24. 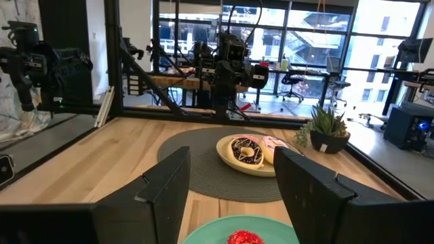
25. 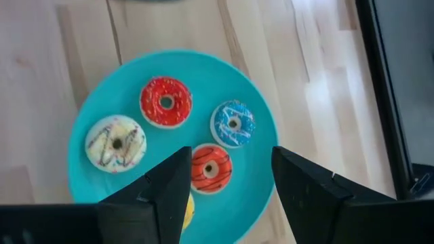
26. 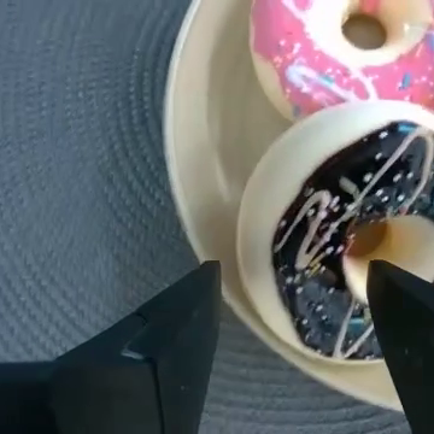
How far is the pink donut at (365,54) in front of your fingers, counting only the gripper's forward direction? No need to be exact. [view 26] about 4 centimeters
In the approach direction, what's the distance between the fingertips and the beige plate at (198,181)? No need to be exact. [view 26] about 3 centimeters
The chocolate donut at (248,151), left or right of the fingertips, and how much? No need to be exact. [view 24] right by 6 centimeters
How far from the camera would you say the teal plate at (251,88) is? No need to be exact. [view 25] about 24 centimeters
